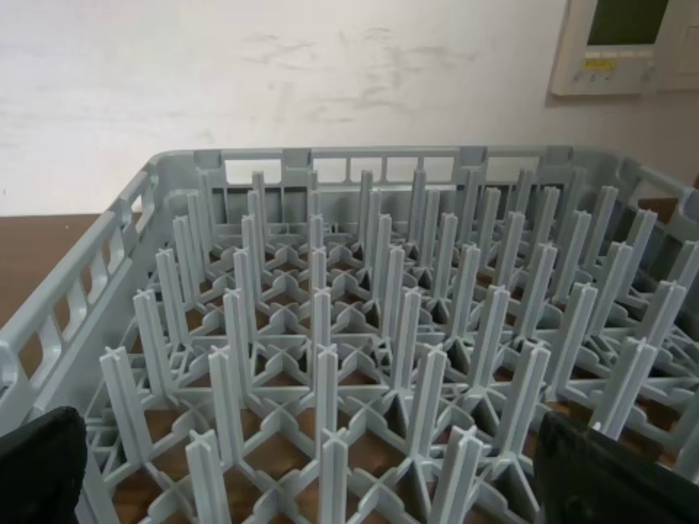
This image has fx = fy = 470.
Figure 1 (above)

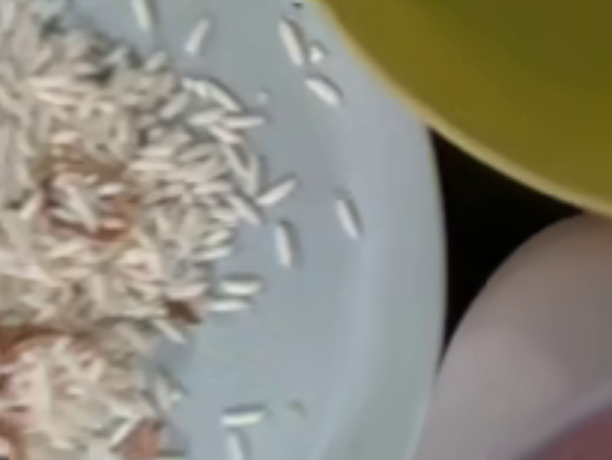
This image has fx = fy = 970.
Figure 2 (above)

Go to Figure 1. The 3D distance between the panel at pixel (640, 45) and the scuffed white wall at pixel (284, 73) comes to 423 millimetres.
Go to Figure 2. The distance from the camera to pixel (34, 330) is 162 millimetres.
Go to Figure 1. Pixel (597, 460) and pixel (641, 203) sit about 481 millimetres from each other.
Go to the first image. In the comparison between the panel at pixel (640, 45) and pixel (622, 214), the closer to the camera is pixel (622, 214).
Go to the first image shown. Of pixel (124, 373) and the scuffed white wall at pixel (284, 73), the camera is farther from the scuffed white wall at pixel (284, 73).
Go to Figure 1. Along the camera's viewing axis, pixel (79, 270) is 291 millimetres out.
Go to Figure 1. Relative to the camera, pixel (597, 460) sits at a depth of 79 millimetres.
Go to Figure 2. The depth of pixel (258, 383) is 165 millimetres.
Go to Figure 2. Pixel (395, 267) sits 155 millimetres from the camera.
